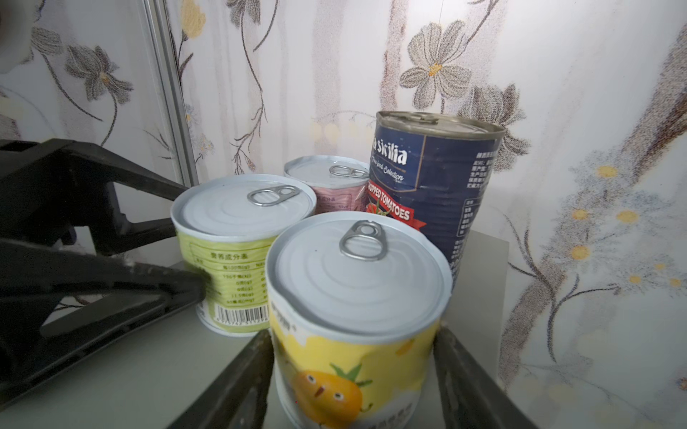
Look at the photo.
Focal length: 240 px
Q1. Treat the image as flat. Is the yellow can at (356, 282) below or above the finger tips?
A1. Above

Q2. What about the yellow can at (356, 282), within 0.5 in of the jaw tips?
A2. No

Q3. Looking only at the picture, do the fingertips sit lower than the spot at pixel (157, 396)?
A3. No

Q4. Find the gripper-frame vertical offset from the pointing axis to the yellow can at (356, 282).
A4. Up: 0.9 in

